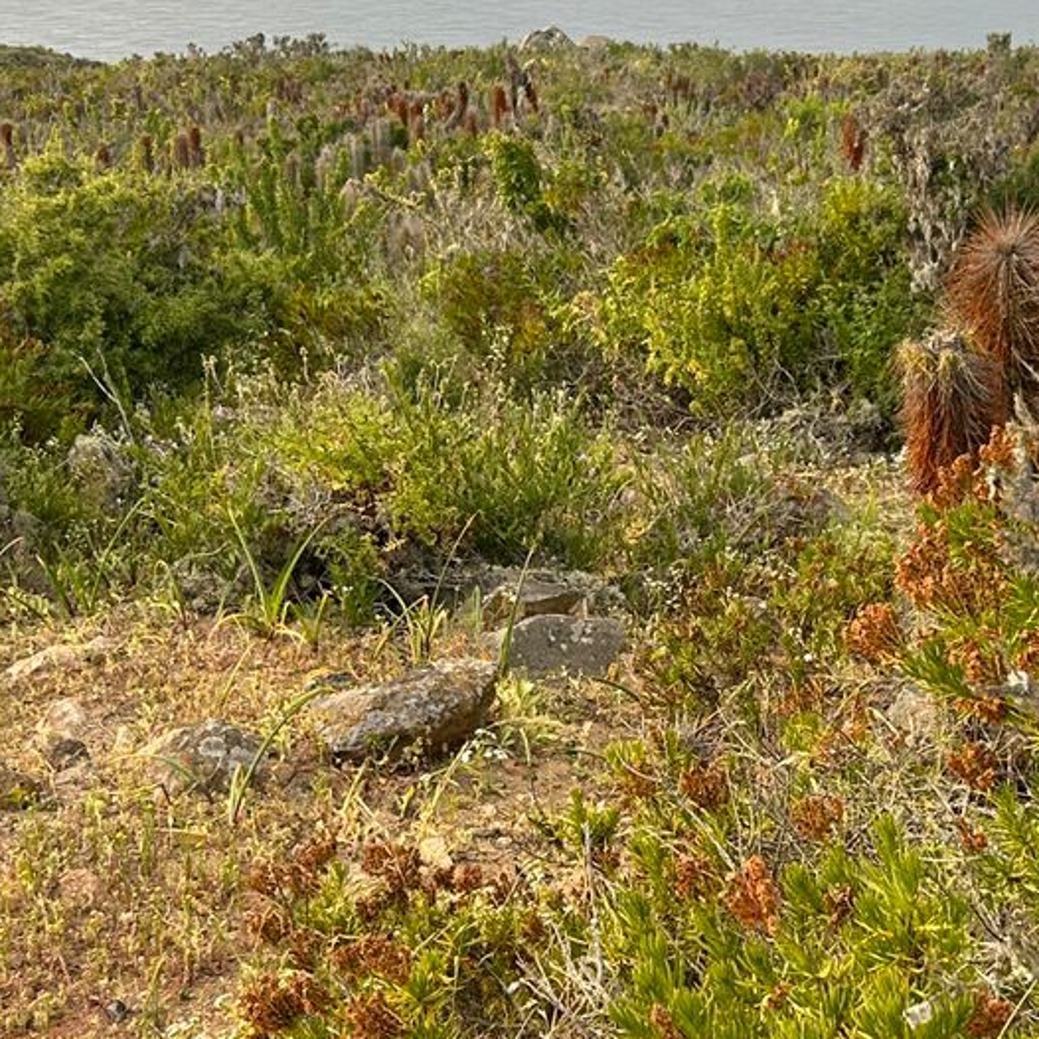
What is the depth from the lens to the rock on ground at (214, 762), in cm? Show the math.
Edge pixels: (146, 757), (266, 757)
Real size across the view ≈ 35.9 cm
Apparent size = 266 - 146 = 120 px
Focal length ≈ 1750 px
Distance = focal length × real size / apparent size = 1750 × 35.9 / 120 = 523.5 cm
